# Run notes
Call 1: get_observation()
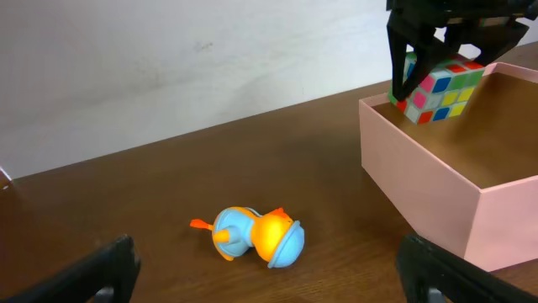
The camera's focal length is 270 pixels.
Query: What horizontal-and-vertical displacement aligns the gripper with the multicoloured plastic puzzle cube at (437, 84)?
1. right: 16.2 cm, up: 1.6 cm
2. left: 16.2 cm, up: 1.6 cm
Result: 1
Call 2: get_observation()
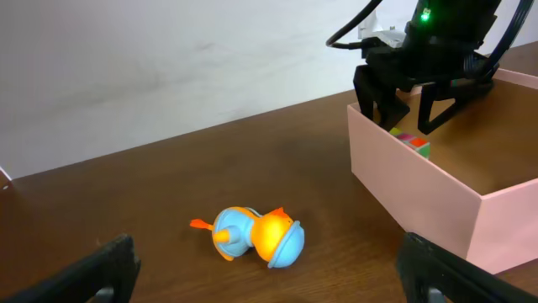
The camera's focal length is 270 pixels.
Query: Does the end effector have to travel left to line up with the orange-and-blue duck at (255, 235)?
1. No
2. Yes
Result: 2
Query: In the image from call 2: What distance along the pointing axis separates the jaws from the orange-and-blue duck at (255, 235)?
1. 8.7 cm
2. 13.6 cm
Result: 2
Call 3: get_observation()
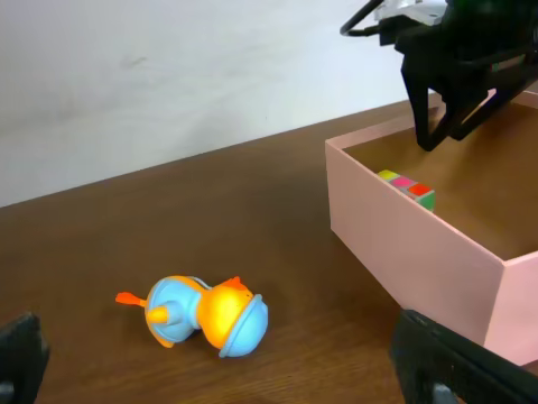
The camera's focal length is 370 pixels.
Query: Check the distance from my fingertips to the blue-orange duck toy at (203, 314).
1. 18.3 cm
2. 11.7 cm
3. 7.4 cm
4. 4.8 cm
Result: 1
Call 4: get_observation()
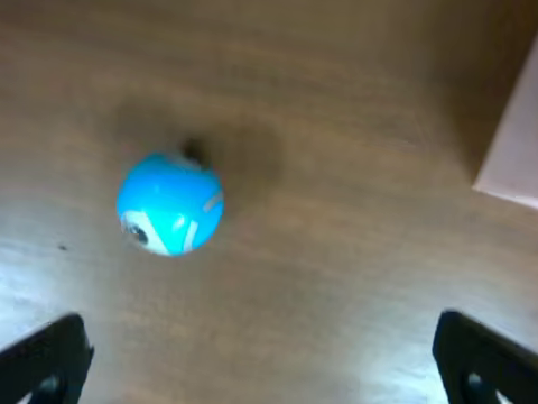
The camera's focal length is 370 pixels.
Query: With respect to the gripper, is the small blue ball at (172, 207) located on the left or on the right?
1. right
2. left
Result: 2
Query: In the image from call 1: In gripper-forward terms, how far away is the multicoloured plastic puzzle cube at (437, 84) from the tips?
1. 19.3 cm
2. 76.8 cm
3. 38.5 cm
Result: 1
